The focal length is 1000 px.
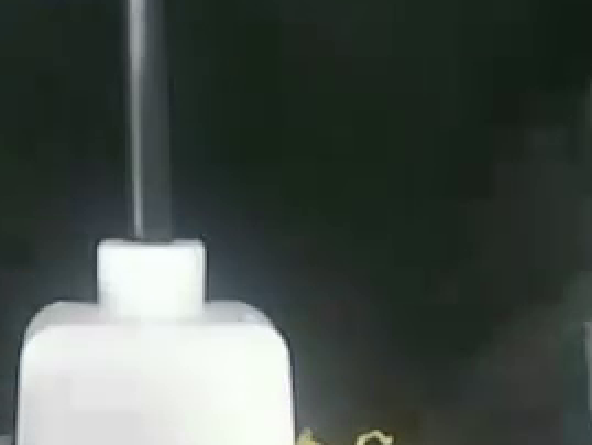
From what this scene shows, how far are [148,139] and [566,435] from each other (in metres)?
0.100

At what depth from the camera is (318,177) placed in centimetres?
14.4

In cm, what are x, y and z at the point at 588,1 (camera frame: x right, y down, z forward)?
(3.5, -2.7, 13.3)

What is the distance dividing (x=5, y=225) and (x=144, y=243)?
33 millimetres

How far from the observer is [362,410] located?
0.557ft

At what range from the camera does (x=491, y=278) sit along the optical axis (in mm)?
157

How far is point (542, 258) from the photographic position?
0.155 meters

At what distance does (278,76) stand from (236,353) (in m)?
0.040

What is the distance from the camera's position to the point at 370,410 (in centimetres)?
17.0

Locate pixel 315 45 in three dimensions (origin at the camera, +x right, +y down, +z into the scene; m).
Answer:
(0.002, -0.023, 0.133)

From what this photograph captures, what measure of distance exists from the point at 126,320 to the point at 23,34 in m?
0.039

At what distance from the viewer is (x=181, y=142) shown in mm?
138

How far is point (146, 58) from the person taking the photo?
11.7 centimetres

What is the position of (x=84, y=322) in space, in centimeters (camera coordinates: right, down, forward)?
(-2.4, 1.1, 11.2)

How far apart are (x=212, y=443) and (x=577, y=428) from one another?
86 mm

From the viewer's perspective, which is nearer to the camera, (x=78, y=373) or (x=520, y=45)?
(x=78, y=373)

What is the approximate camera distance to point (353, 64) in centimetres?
13.5

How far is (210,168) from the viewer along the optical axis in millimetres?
141

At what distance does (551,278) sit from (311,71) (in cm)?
5.1
